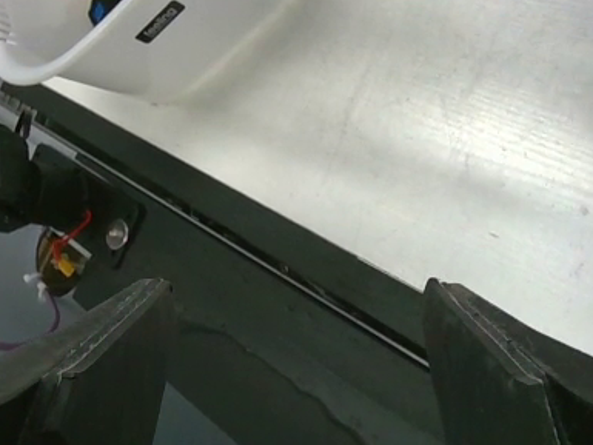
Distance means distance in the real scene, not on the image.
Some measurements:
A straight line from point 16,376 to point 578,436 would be 7.2 centimeters long.
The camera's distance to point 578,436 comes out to 6.8 centimeters.
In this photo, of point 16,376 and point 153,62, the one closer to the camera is point 16,376.
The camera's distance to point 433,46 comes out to 44.2 centimeters.
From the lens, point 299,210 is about 48.9 centimeters away.
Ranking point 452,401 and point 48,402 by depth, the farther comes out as point 452,401.
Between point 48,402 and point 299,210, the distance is 41.3 centimeters.
